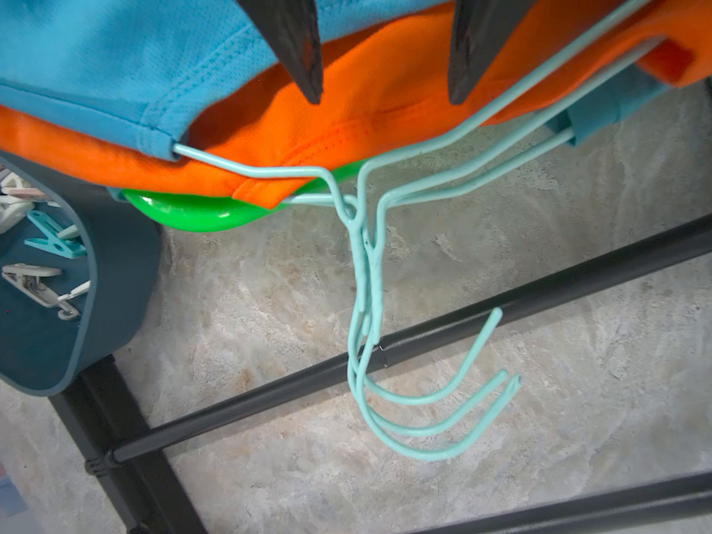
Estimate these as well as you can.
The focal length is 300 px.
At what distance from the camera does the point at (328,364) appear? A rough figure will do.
Around 24 cm
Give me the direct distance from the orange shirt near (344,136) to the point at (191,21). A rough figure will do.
Around 7 cm
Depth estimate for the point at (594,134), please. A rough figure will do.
Around 18 cm
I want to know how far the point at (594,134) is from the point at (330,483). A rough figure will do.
Around 34 cm
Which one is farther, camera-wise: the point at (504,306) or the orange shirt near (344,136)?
The point at (504,306)
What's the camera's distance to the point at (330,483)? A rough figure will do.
Around 29 cm
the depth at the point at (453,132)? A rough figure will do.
Around 10 cm
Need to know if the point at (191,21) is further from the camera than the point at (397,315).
No
